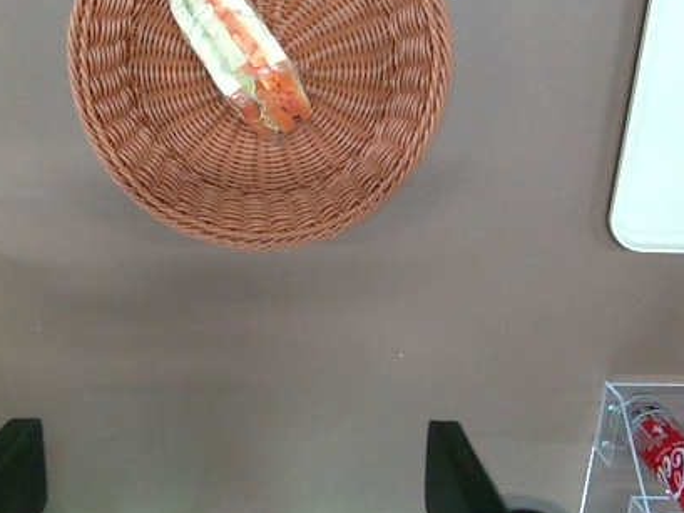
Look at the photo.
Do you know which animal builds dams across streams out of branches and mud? The beaver
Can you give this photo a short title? Tabletop with containers and food
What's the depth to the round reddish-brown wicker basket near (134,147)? 52.0 centimetres.
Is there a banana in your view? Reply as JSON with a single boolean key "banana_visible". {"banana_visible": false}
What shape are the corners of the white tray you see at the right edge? The visible corner of the white tray is rounded.
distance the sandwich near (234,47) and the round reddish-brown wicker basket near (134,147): 14.7 centimetres.
